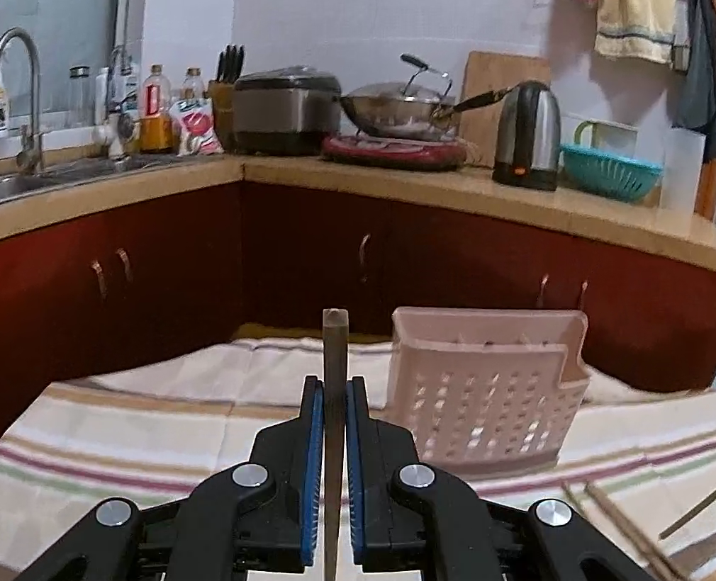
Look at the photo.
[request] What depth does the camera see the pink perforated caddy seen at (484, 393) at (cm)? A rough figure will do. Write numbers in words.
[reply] thirty-three centimetres
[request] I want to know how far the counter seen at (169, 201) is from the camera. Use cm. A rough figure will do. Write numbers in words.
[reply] seventy-eight centimetres
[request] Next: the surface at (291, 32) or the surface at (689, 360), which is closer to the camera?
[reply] the surface at (689, 360)
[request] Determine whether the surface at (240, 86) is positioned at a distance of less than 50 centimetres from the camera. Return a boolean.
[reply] false
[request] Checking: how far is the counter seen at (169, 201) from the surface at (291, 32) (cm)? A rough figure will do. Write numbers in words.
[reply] ninety-eight centimetres
